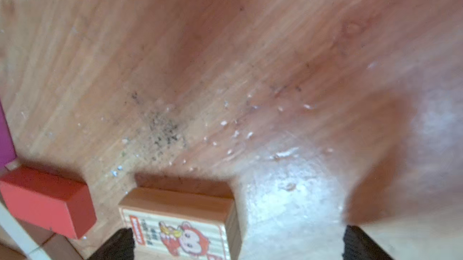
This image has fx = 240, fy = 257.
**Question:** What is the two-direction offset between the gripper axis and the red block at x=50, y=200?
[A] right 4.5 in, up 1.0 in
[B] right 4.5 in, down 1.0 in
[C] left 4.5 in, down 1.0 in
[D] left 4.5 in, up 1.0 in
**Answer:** C

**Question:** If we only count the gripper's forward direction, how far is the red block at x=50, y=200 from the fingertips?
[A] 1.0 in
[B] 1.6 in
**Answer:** B

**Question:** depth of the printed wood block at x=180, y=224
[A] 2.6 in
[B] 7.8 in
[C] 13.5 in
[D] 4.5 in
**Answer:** D

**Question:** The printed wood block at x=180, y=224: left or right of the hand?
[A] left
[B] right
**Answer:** A

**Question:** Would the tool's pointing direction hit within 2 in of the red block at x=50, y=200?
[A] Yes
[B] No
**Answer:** B

